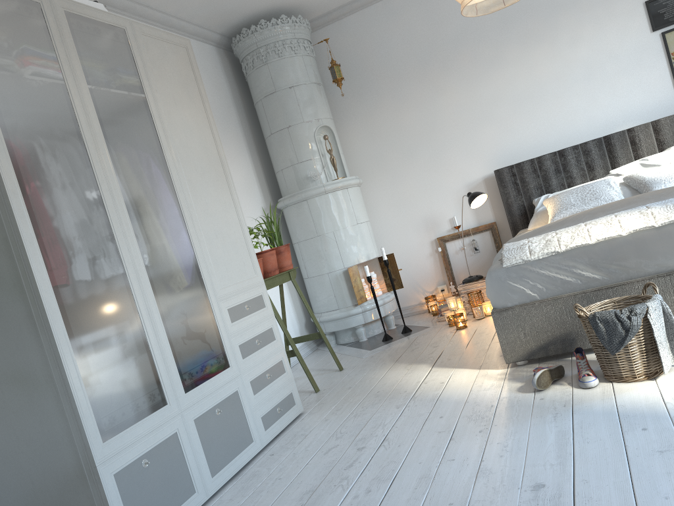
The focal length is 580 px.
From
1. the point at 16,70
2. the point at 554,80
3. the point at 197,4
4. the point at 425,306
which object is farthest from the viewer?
the point at 425,306

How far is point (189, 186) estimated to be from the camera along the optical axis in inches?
113

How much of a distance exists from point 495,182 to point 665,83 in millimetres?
1428

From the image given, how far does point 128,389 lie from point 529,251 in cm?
219

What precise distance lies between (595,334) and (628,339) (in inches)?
6.1

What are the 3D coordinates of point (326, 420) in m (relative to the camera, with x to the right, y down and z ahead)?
(-0.05, 0.82, 3.06)

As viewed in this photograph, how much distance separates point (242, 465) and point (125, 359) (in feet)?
3.44

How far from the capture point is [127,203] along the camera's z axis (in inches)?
145

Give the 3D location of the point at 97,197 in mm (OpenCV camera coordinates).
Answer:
(-1494, -410, 3645)

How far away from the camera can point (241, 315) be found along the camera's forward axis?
118 inches

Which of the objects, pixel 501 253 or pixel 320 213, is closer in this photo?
pixel 501 253

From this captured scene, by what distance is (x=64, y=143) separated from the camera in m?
3.59

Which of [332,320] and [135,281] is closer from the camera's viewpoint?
[135,281]

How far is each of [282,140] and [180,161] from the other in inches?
82.0

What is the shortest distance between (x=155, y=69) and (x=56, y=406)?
5.51 ft

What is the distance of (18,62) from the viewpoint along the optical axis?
368cm

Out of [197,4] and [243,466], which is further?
[197,4]

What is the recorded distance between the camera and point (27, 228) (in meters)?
1.98

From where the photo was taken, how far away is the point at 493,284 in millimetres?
2951

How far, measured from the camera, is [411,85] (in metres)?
5.10

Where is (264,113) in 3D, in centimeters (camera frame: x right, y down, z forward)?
(-60, -126, 490)

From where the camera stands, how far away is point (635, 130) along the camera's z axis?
4382mm

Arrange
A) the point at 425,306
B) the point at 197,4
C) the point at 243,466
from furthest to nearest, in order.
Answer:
the point at 425,306 > the point at 197,4 > the point at 243,466
